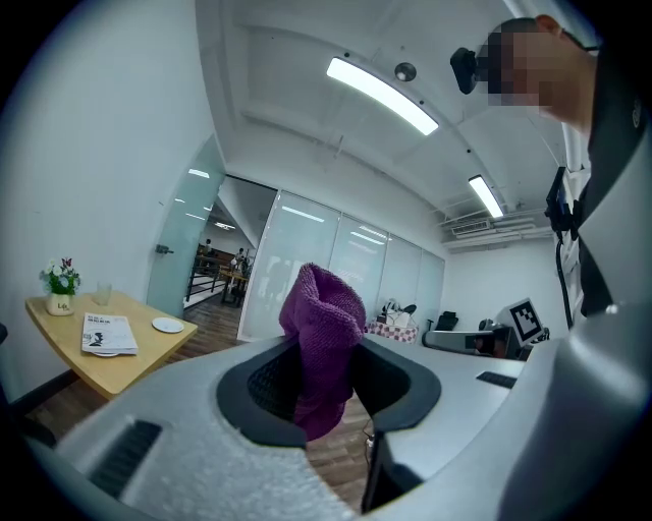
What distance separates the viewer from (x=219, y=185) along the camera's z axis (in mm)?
1939

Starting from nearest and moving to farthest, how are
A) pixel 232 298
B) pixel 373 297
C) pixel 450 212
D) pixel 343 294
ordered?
pixel 343 294 → pixel 373 297 → pixel 450 212 → pixel 232 298

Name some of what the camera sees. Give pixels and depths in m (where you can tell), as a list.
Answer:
- cloth [322,341]: 0.077 m
- plate [168,325]

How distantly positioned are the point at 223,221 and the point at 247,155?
2585 millimetres

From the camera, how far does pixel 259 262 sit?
2137 millimetres

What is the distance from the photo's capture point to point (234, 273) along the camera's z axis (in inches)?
136.81

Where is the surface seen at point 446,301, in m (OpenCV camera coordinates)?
(3.260, 1.189, 3.483)

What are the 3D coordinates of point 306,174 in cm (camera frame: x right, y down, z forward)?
(-34.6, -143.7, 244.7)

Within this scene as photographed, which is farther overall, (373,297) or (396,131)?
(373,297)

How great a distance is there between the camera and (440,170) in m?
2.251

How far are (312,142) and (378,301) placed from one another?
3286mm

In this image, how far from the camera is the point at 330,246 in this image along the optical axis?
253.7cm

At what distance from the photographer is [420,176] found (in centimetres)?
259.8

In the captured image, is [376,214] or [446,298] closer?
[376,214]

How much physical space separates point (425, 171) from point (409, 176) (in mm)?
333

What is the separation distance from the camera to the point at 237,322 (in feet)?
8.260

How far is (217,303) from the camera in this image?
3070mm

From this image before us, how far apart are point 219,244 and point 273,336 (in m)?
3.335
